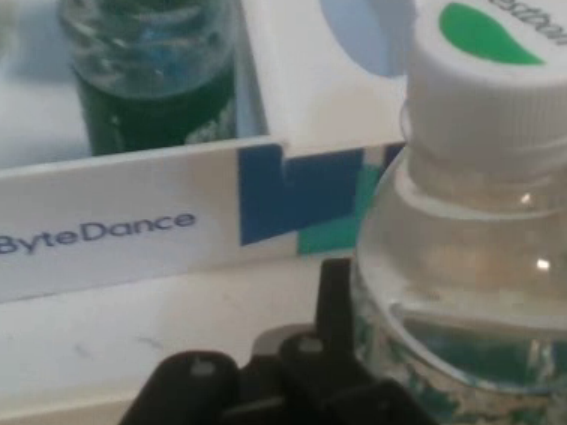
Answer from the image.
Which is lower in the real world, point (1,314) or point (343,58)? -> point (1,314)
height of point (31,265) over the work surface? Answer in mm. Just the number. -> 25
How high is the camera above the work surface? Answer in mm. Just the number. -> 330
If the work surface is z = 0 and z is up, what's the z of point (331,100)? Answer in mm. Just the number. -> 73
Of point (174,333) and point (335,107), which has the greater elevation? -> point (335,107)
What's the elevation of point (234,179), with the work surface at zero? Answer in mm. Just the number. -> 62
